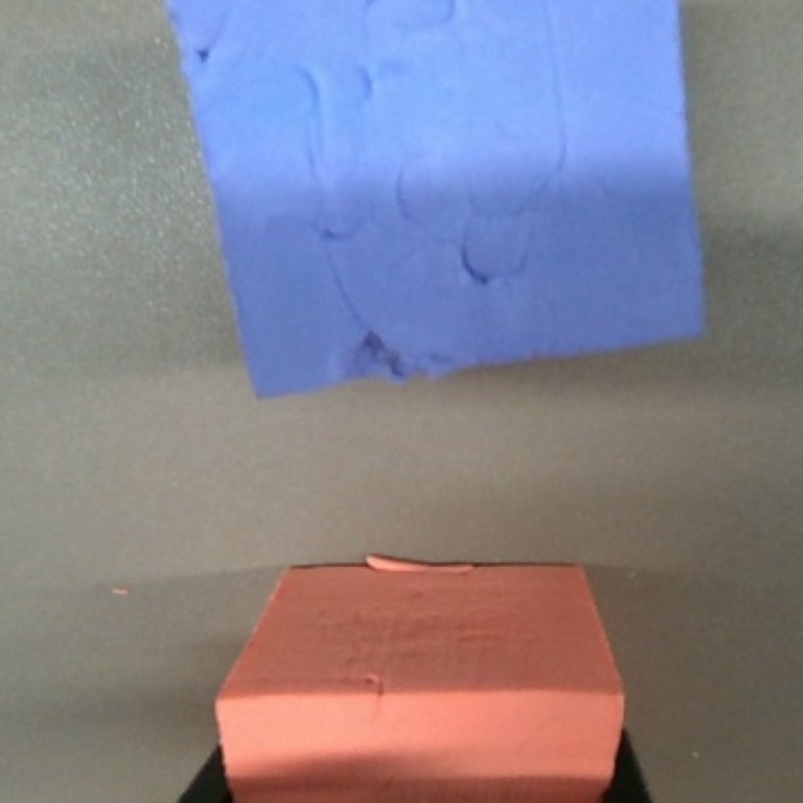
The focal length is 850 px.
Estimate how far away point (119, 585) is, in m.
0.181
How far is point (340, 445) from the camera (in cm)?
17.5
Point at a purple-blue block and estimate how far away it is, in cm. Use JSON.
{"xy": [443, 138], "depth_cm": 10.6}
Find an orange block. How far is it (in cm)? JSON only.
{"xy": [419, 720], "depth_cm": 12.9}
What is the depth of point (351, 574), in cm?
17.7
